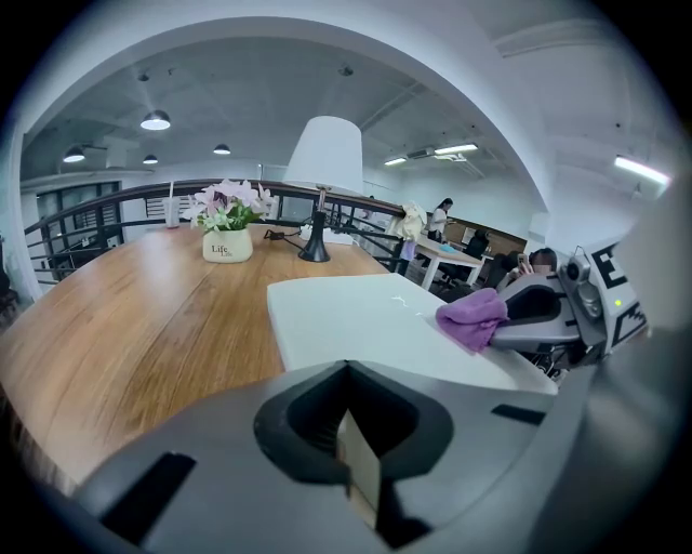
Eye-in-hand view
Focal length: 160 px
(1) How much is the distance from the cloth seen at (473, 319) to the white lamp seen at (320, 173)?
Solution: around 37.6 cm
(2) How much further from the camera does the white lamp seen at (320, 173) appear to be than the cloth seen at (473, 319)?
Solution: around 18.1 cm
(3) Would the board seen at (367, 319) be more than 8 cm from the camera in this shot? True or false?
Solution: true
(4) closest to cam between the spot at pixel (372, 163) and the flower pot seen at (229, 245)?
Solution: the flower pot seen at (229, 245)
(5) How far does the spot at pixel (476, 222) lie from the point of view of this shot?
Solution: around 345.9 cm
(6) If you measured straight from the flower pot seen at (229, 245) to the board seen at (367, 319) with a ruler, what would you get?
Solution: around 35.0 cm
